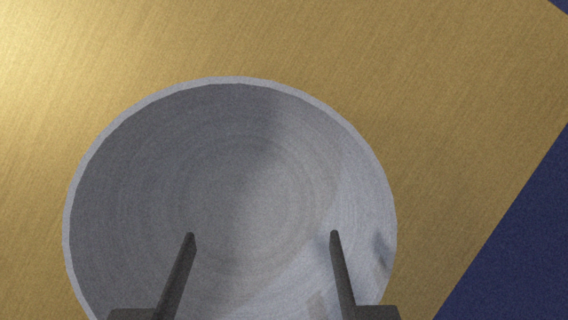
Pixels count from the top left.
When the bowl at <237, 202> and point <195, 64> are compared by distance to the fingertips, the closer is the bowl.
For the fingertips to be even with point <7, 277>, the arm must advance 39mm.
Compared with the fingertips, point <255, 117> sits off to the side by 6mm left.
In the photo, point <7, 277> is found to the left of the gripper.
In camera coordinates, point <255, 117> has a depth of 174mm.
